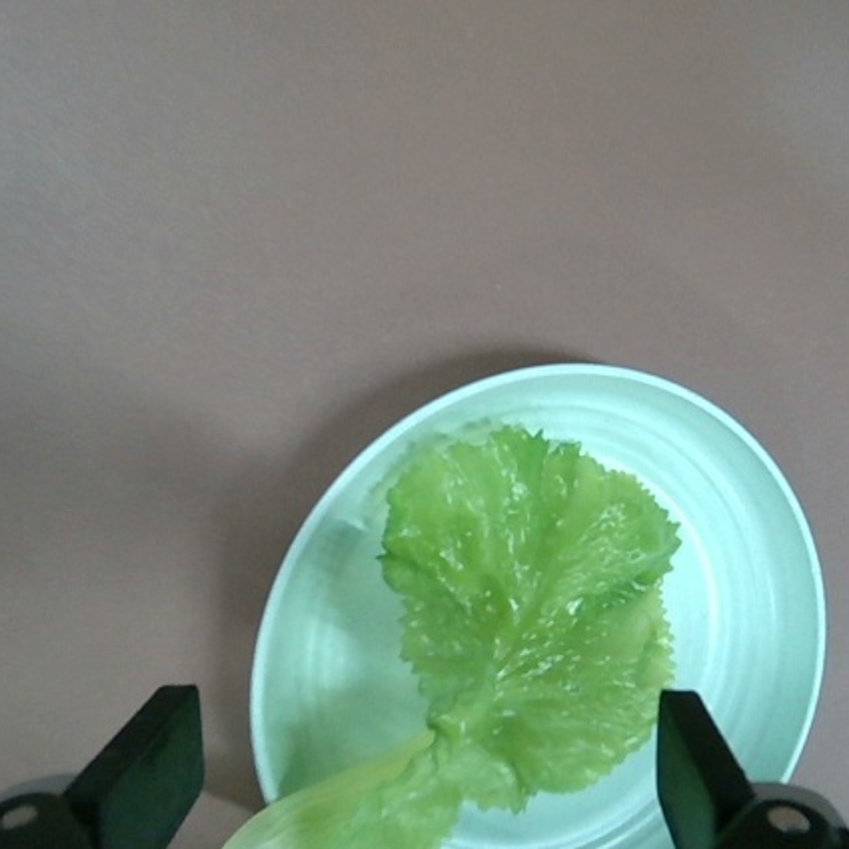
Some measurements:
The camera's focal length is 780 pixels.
**Distance of the green plate at 336,700 from the gripper fingertips? Answer in a sentence.**
It's 9.0 centimetres.

